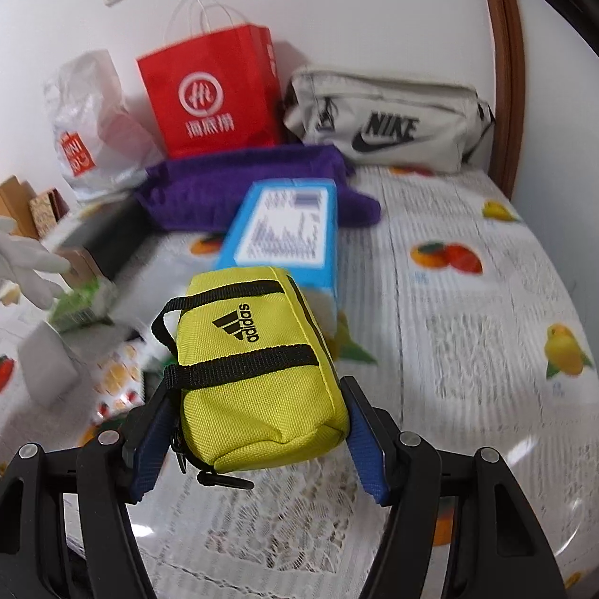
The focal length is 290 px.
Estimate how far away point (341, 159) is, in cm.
36.9
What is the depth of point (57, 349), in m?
0.23
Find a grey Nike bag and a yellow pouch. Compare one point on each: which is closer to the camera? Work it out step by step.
Grey Nike bag: pixel (391, 119), depth: about 35.6 cm
Yellow pouch: pixel (254, 375), depth: about 10.0 cm
Compare the depths: 10.0 < 35.6
Closer: yellow pouch
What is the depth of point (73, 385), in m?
0.23
